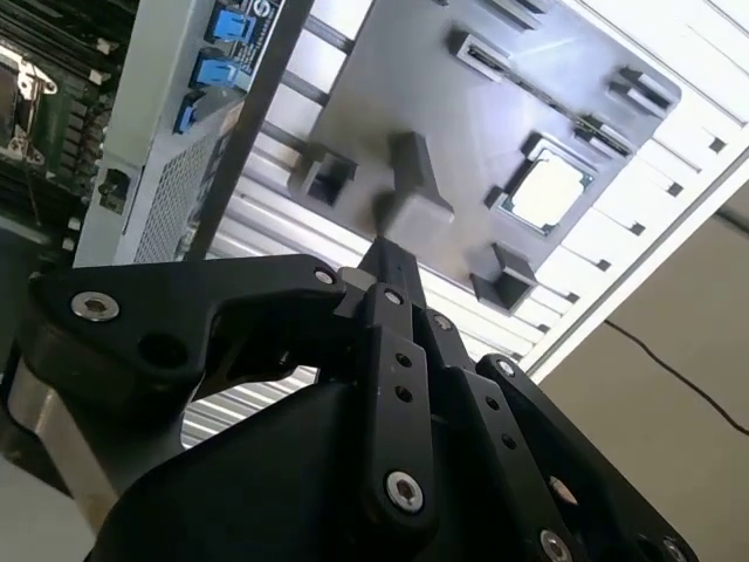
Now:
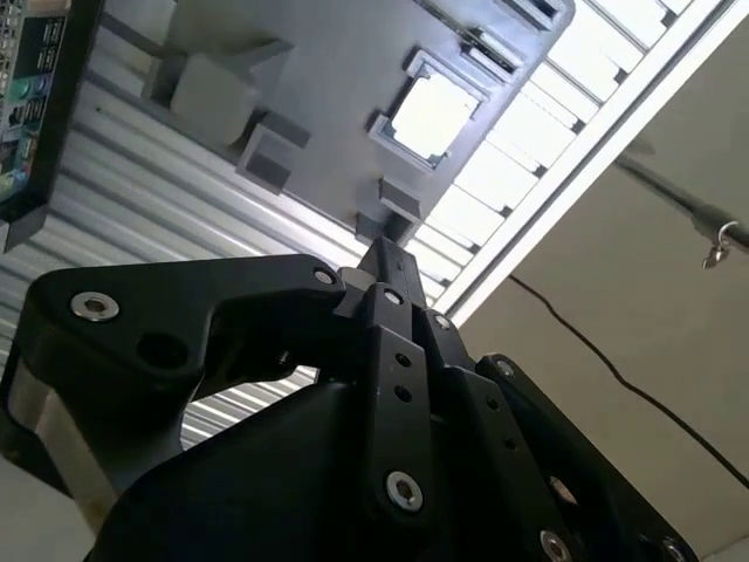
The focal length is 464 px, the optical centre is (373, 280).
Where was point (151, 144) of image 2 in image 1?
[288, 222]
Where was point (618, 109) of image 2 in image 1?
[715, 173]
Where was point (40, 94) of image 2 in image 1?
[206, 192]
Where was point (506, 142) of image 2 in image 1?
[609, 207]
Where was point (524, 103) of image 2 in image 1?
[629, 174]
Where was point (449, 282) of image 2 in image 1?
[548, 328]
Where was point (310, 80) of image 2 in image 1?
[438, 165]
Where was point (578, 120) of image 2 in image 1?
[676, 184]
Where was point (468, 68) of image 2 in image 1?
[582, 150]
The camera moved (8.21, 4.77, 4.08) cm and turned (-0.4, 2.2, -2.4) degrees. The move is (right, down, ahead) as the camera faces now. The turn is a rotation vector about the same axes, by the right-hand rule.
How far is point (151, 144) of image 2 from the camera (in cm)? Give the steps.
Match in image 1: (288, 222)
Lens distortion: small
Corrected for the turn = (288, 222) rotated by (0.4, -2.2, 2.4) degrees = (272, 214)
Shift in x = 272 − 151 = 121 px
Pixels from centre = 272 − 373 = -101 px
Depth = (focal length × move right − pixels from centre × move ahead) / shift = (464 × 8.21 − (-101) × 4.08) / 121 = (3809.44 − (-412.08)) / 121 = 4221.52 / 121 = 34.9 cm
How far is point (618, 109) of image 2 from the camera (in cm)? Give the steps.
Match in image 1: (715, 173)
Lens distortion: small
Corrected for the turn = (715, 173) rotated by (0.4, -2.2, 2.4) degrees = (693, 186)
Shift in y = 186 − 109 = 77 px
Pixels from centre = 186 − 280 = -94 px
Depth = (focal length × move down − pixels from centre × move ahead) / shift = (464 × 4.77 − (-94) × 4.08) / 77 = (2213.28 − (-383.52)) / 77 = 2596.8 / 77 = 33.7 cm
